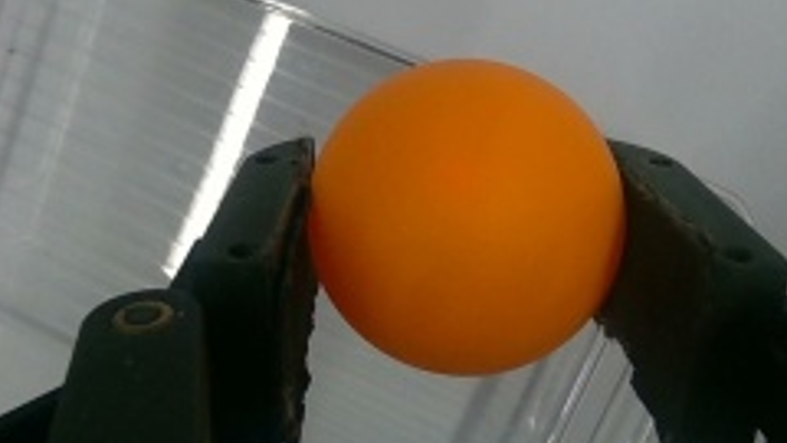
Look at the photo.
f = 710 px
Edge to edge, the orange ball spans 35 millimeters.
